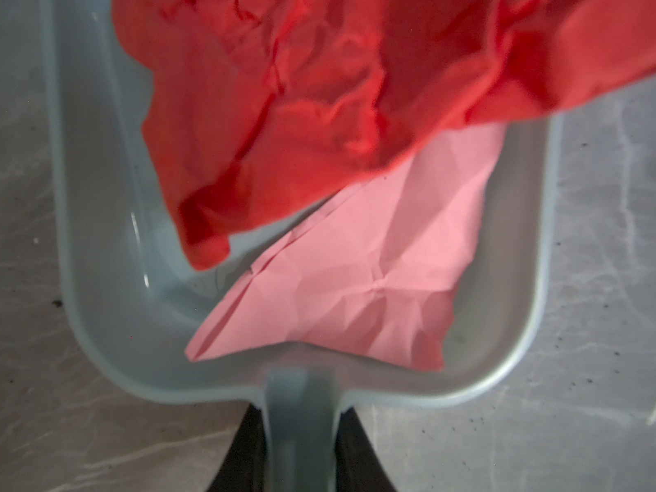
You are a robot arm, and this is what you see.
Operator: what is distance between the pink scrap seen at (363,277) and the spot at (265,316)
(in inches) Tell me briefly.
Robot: Best guess: 1.2 inches.
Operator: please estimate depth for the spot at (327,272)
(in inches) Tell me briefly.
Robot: Its depth is about 3.3 inches.
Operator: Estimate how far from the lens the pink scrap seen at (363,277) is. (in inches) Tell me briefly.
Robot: Close to 3.4 inches.
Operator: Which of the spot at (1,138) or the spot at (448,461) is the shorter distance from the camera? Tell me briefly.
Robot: Should be the spot at (1,138).
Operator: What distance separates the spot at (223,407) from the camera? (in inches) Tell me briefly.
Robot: The camera is 3.9 inches from the spot at (223,407).
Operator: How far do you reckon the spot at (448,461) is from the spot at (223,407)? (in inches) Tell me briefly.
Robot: Looks like 3.4 inches.
